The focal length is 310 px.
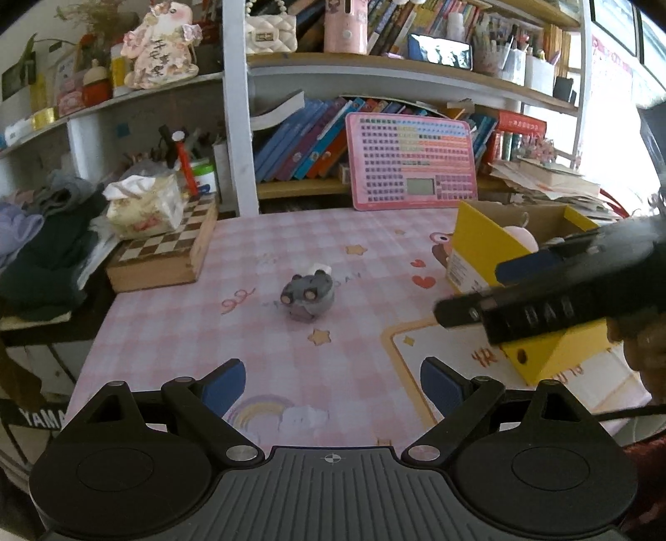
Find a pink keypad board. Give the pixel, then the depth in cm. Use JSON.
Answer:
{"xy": [416, 160], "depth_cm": 63.7}

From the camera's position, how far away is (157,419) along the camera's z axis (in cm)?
8.1

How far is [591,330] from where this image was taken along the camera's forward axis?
0.783 feet

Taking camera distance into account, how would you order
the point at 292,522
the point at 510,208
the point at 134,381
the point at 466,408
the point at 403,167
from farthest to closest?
the point at 403,167 → the point at 510,208 → the point at 134,381 → the point at 466,408 → the point at 292,522

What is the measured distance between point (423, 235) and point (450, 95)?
0.535m

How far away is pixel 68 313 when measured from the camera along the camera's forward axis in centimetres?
33.4

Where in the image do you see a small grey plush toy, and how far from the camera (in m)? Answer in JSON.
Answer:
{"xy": [308, 298], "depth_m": 0.332}

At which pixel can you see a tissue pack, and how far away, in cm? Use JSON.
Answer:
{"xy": [146, 208], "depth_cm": 40.4}

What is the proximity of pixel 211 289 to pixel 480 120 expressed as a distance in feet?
2.584

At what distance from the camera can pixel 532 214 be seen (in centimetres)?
39.8

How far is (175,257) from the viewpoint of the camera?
39.6 centimetres

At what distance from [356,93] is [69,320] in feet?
2.704

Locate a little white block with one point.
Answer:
(326, 269)

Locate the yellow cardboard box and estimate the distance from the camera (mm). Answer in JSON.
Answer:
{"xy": [479, 246], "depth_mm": 345}

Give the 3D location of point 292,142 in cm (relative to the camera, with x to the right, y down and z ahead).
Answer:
(-9.3, -32.2, 63.5)

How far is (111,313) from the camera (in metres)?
0.362

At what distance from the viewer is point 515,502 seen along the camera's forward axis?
0.040 meters

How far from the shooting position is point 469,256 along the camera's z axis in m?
0.367

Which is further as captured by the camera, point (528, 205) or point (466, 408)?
point (528, 205)

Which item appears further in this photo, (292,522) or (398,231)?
(398,231)

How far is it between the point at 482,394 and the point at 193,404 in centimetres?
8.5

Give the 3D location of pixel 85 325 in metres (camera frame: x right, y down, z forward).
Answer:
(-0.361, 0.056, 0.342)

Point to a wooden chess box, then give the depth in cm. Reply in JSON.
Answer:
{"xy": [167, 254], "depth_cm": 39.8}
